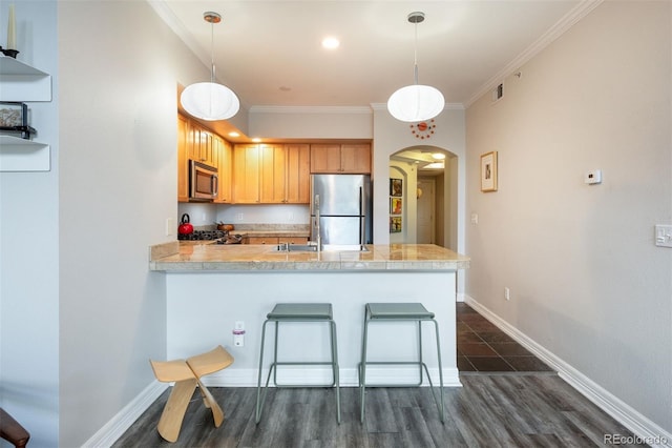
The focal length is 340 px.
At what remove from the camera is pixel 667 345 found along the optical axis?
172 cm

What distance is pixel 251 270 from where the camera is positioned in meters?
2.30

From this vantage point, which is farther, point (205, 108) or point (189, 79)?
point (189, 79)

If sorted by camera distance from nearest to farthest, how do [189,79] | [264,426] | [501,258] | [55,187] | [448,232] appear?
[55,187] → [264,426] → [189,79] → [501,258] → [448,232]

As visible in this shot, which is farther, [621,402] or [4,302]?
[621,402]

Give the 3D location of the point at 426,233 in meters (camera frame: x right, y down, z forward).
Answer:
(2.53, 0.28, 9.35)

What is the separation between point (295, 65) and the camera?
10.6 ft

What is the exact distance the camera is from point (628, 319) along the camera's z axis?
6.39 ft

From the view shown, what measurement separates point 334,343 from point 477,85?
323 centimetres

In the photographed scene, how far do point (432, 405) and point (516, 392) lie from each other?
623 mm

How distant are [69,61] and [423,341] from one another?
8.28 feet

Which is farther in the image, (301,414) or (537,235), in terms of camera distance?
(537,235)

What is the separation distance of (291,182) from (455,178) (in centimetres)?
230

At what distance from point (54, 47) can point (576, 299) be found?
3295mm

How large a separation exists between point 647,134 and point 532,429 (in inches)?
68.5

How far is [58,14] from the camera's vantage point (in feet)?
4.70

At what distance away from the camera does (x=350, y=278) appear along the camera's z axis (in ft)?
7.69

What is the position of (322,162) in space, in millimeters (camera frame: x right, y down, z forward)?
(-192, -899, 4918)

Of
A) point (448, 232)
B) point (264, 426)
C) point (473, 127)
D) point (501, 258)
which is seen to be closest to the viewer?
point (264, 426)

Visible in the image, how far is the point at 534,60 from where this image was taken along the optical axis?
2.88 metres

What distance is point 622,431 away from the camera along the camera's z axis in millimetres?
1859

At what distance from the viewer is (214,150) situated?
4234mm

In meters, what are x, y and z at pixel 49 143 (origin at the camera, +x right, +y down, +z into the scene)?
(-1.22, -0.34, 1.43)
